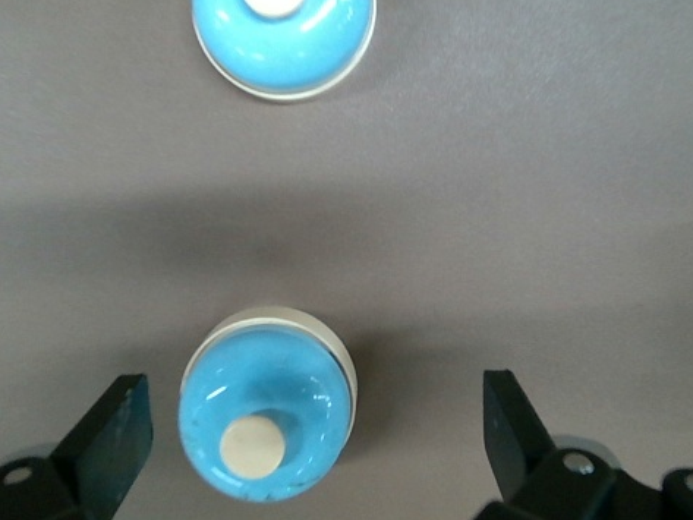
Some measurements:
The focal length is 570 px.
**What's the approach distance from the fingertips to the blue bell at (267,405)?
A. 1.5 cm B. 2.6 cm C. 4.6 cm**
A

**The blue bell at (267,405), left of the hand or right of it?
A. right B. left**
B

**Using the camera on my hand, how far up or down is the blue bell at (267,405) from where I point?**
Down: 1.5 cm

